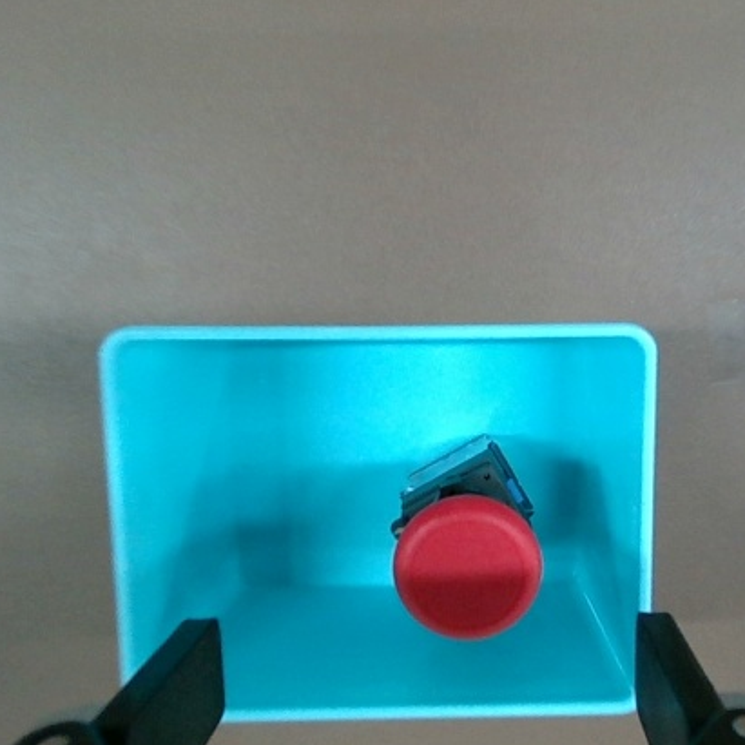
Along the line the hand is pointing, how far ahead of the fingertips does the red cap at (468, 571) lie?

14 mm

